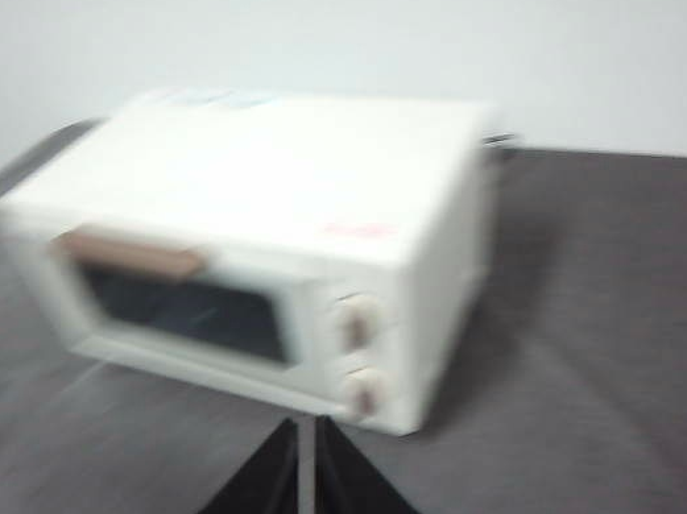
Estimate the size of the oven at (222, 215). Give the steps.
Actual size: about 42.0 cm
Endpoints: (37, 170), (480, 279)
Size in the image = sqrt((480 - 37)^2 + (279 - 170)^2) = 456 px
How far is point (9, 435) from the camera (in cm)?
58.2
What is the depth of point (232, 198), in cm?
44.6
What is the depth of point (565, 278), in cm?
61.1
